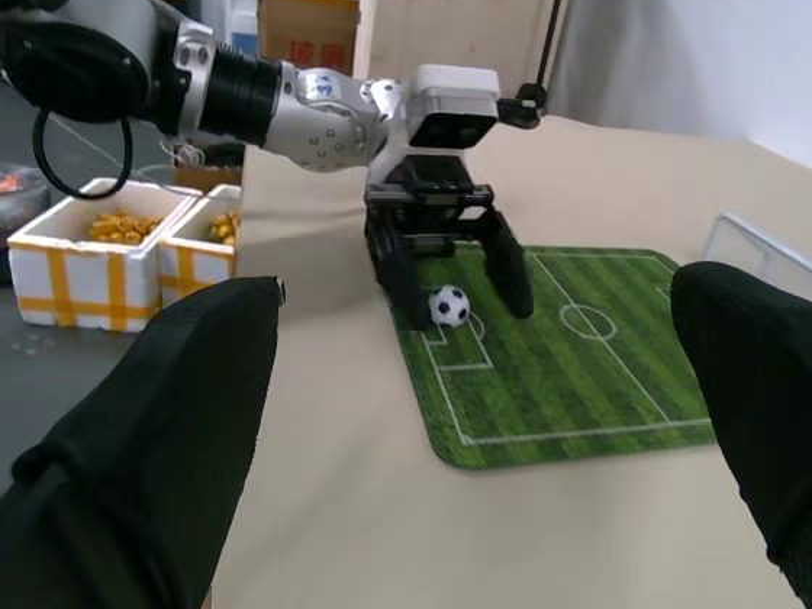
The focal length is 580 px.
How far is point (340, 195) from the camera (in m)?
0.451
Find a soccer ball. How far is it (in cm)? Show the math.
Position in the image: (450, 305)
Edge pixels: (429, 306), (469, 306)
Apparent size = 469 - 429 = 40 px
Actual size: about 2.2 cm
Distance from the camera = focal length * actual size / apparent size = 580 * 2.2 / 40 = 31.9 cm
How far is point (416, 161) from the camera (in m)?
0.343
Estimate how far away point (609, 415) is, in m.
0.268
